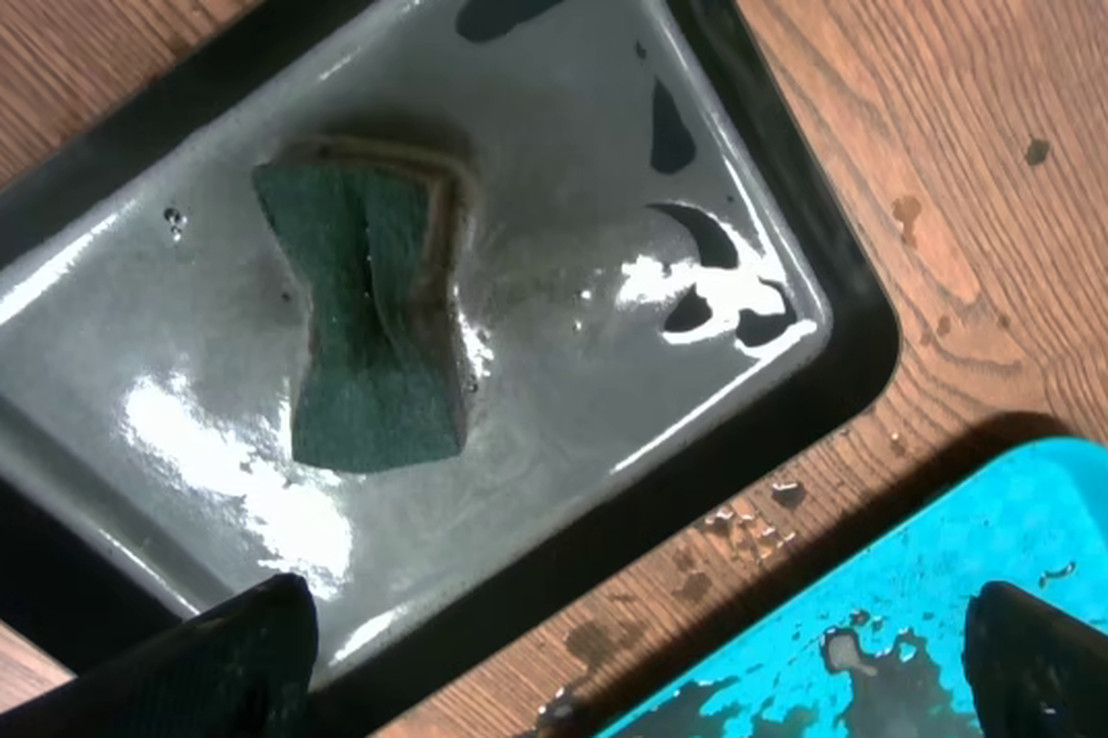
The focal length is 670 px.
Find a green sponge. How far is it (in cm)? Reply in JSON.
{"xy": [356, 209], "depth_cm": 17.8}
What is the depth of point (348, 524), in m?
0.239
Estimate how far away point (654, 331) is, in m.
0.234
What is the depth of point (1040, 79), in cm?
23.4
